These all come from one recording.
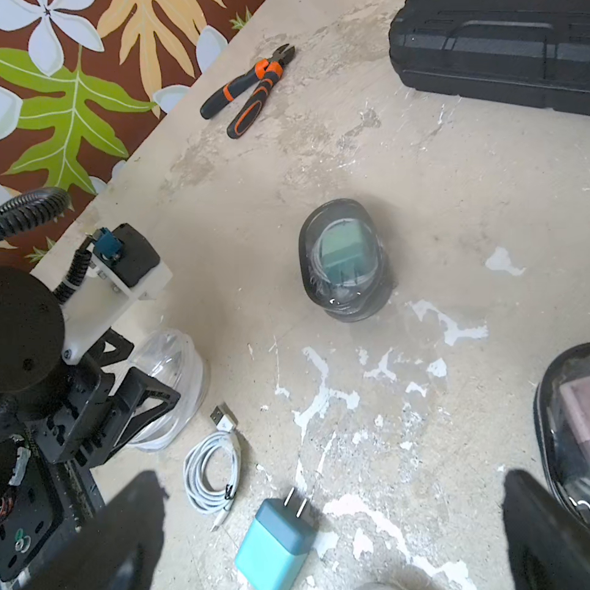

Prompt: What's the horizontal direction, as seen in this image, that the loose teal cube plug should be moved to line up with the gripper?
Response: right

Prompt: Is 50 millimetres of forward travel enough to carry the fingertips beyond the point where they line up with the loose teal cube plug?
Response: no

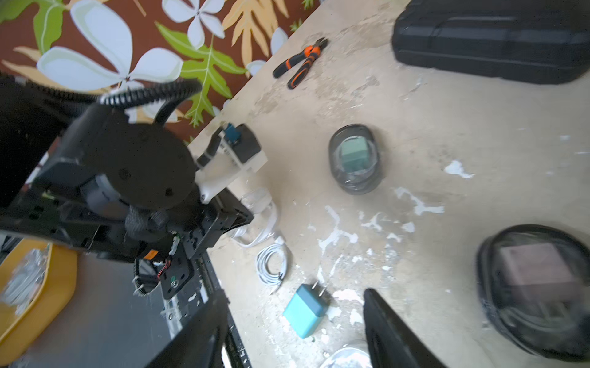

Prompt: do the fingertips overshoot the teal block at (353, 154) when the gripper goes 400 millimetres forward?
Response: yes

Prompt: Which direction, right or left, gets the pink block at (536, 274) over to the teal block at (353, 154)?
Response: left

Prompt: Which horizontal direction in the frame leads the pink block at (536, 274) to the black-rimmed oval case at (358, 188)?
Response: left

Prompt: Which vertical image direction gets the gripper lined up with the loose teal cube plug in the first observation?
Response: down

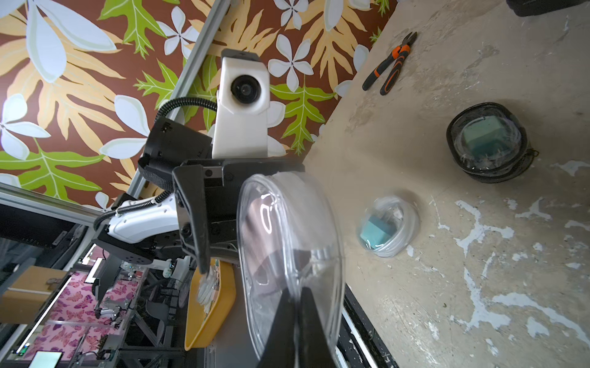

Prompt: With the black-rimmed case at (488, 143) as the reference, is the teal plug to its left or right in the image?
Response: left

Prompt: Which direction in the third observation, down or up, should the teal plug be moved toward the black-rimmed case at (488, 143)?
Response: up

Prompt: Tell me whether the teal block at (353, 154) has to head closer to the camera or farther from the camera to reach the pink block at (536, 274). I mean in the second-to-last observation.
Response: closer

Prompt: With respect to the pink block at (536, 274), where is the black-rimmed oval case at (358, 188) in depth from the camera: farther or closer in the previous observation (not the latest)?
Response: farther

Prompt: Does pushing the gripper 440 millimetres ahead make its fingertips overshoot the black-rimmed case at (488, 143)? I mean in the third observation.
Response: yes

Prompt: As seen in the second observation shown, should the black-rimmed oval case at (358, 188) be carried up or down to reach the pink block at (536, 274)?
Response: down

